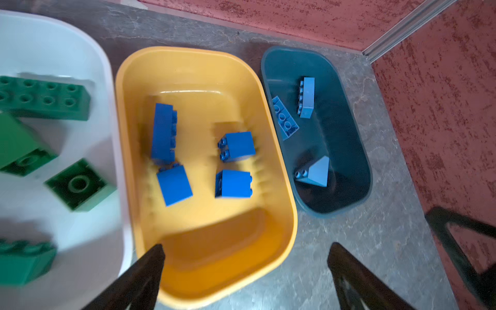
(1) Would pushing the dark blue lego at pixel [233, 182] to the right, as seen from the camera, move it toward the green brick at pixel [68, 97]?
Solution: no
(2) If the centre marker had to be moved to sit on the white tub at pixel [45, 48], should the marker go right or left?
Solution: left
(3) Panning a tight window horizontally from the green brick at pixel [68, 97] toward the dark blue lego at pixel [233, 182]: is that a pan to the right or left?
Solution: right
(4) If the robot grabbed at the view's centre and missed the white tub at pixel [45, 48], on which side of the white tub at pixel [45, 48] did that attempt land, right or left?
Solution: right
